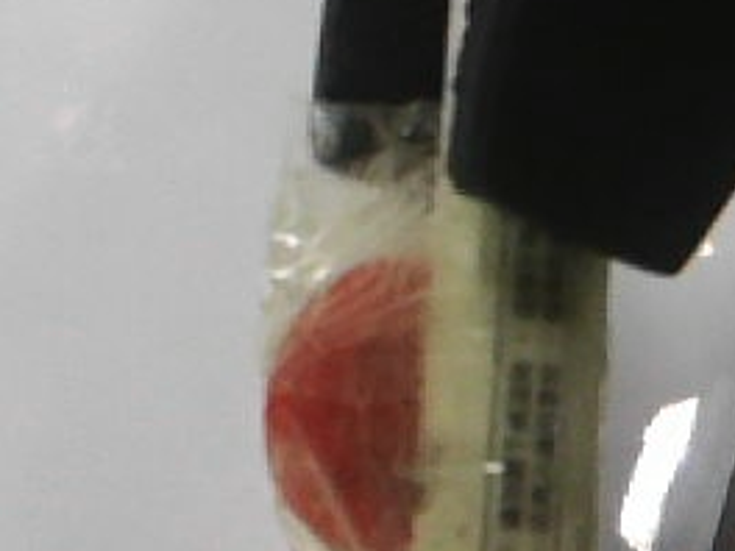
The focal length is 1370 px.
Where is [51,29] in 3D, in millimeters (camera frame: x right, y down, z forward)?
(-58, -45, 261)

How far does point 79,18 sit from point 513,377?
7.23 inches

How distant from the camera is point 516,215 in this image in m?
0.104

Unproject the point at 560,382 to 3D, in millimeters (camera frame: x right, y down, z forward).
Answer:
(15, 8, 102)

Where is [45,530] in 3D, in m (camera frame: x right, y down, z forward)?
(-0.046, 0.037, 0.203)

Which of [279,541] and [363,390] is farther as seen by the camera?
[279,541]

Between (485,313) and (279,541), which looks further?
(279,541)

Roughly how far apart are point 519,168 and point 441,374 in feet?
0.055

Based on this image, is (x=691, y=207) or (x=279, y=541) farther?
(x=279, y=541)

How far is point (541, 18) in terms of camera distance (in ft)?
0.324

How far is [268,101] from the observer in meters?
0.259

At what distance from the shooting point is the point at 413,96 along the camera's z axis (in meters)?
0.132

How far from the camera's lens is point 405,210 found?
118mm

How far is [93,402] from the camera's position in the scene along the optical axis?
216mm

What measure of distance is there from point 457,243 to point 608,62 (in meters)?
0.018

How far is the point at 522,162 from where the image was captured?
0.335ft

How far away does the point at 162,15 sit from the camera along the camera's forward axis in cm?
26.8

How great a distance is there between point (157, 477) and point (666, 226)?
0.124 m

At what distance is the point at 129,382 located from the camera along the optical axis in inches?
8.62

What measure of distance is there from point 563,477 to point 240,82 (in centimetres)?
17.2

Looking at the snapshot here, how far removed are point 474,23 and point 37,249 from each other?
0.144 meters
